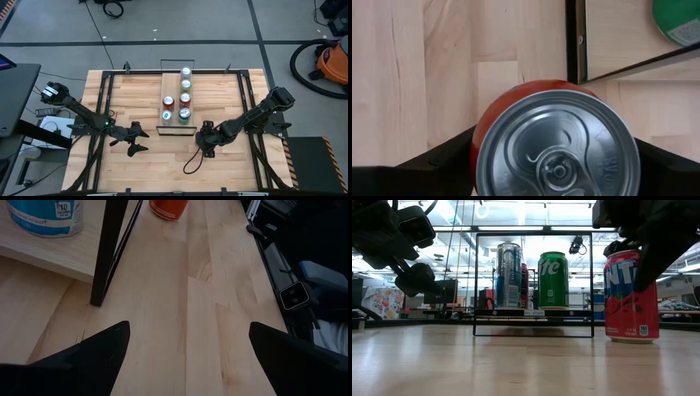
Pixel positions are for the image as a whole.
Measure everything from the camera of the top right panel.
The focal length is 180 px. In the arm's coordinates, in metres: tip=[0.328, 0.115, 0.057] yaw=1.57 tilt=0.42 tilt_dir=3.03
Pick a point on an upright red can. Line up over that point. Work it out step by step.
Upright red can: at (554, 146)
Going straight down, the gripper lands at: (541, 129)
Gap right in the image ≈ -0.002 m
Gap up in the image ≈ -0.001 m
Image right, in the arm's axes = (cos(yaw), sin(yaw)) = (cos(1.57), sin(1.57)) = (0.001, 1.000)
Image up, in the arm's axes = (-sin(yaw), cos(yaw)) = (-1.000, 0.001)
Move = gap right × image right + gap up × image up = -0.002 × (0.001, 1.000) + (-0.001) × (-1.000, 0.001) = (0.001, -0.002) m
New position = tip + move = (0.328, 0.115) + (0.001, -0.002) = (0.329, 0.113) m
Length of the move = √(0.001² + (-0.002)²) = 0.002 m
Lined up before the move (within 0.02 m)? 0.002 < 0.02, so yes
